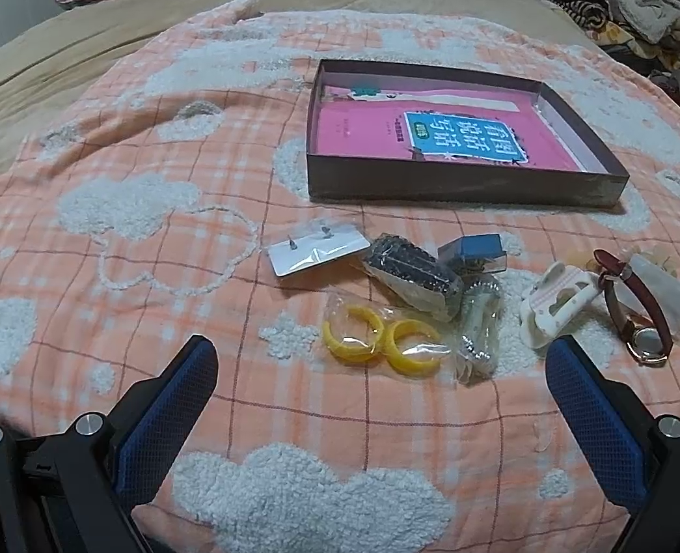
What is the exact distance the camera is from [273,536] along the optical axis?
0.18m

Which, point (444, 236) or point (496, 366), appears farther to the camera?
point (444, 236)

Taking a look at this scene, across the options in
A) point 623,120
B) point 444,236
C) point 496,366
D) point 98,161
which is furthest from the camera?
point 623,120

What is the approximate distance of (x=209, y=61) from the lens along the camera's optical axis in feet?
1.69

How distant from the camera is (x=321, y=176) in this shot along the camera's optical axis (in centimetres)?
30.1

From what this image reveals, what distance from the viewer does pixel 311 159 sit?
29.1cm

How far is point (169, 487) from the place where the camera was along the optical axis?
189 mm

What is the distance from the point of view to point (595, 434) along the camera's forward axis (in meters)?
0.07

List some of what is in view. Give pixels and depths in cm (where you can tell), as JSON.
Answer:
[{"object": "bagged chain", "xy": [478, 335]}, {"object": "shallow dark box", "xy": [462, 193], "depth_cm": 31.2}, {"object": "bag", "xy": [380, 342], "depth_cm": 23.4}, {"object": "small blue box", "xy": [473, 249], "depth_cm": 23.5}, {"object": "earring card", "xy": [315, 251], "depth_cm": 26.4}, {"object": "red-strap watch", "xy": [638, 315]}]

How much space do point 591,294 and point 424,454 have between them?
6.20 inches

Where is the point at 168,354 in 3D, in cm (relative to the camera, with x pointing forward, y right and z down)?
(23.1, -10.7, 5.0)

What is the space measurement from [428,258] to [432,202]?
0.09 m

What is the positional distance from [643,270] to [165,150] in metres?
0.44

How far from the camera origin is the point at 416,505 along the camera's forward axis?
19.0 centimetres

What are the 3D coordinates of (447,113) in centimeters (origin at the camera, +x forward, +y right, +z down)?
(41.8, 12.1, -18.4)

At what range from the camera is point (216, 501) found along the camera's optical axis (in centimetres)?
18.9

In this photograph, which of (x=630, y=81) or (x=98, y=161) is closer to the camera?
(x=98, y=161)

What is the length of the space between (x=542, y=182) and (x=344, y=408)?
0.24 m
